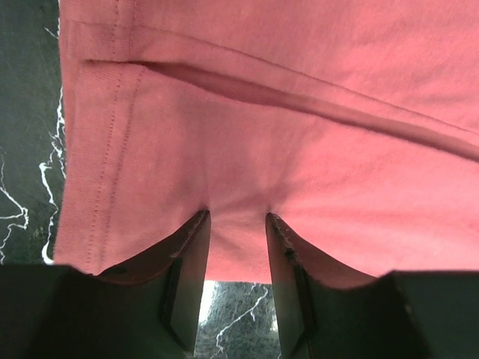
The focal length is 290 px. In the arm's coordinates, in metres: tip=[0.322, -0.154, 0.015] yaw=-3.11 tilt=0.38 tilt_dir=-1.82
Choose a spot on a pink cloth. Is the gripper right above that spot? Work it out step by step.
Pink cloth: pixel (325, 114)
Where the gripper would land: (236, 216)
Error right in the picture: about 0.041 m
Error up in the picture: about 0.053 m
Picture right, in the arm's axes = (cos(yaw), sin(yaw)) = (cos(-3.11), sin(-3.11)) = (-1.000, -0.032)
Picture up, in the arm's axes = (-sin(yaw), cos(yaw)) = (0.032, -1.000)
Move = error right * picture right + error up * picture up = 0.041 * (-1.000, -0.032) + 0.053 * (0.032, -1.000) = (-0.039, -0.054) m
New position = tip + move = (0.322, -0.154) + (-0.039, -0.054) = (0.283, -0.208) m
Length of the move = sqrt((-0.039)^2 + (-0.054)^2) = 0.067 m
Lined up (within 0.02 m)? 0.067 >= 0.02, so no
